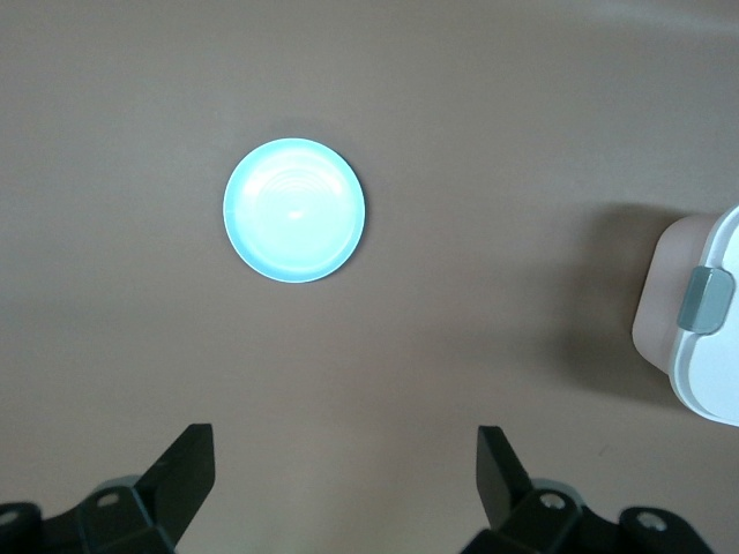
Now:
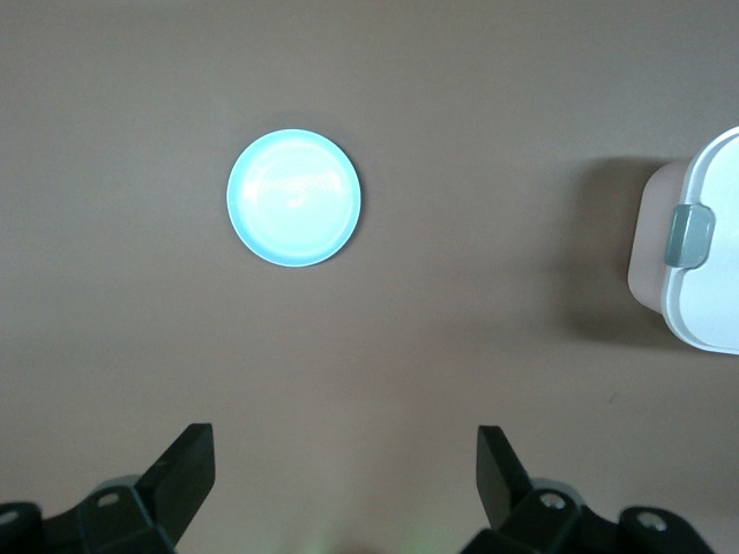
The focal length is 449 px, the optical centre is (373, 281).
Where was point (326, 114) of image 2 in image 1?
[337, 127]
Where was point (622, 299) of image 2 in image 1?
[625, 350]
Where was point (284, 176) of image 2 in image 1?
[287, 186]
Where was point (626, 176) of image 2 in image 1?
[642, 223]
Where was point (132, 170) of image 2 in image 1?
[126, 162]
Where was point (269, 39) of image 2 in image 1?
[285, 42]
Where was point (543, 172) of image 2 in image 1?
[556, 211]
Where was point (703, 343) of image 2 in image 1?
[707, 412]
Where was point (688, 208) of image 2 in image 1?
[708, 271]
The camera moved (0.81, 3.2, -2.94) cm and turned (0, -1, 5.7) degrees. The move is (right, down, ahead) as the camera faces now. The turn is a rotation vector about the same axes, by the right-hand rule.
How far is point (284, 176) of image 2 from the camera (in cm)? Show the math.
Match in image 1: (287, 186)
Lens distortion: small
With the camera's turn undone = (287, 186) rotated by (0, 1, -5.7) degrees = (286, 195)
Shift in y = 195 - 176 = 19 px
Pixels from centre = 195 - 281 = -86 px
Depth = (focal length · move down - pixels from centre · move ahead) / shift = (449 · 3.2 - (-86) · (-2.94)) / 19 = (1436.8 - 252.84) / 19 = 1183.96 / 19 = 62.3 cm
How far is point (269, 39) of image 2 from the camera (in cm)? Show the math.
Match in image 1: (285, 42)
Lens distortion: small
With the camera's turn undone = (285, 42) rotated by (0, 1, -5.7) degrees = (270, 52)
Shift in y = 52 - 39 = 13 px
Pixels from centre = 52 - 281 = -229 px
Depth = (focal length · move down - pixels from centre · move ahead) / shift = (449 · 3.2 - (-229) · (-2.94)) / 13 = (1436.8 - 673.26) / 13 = 763.54 / 13 = 58.7 cm
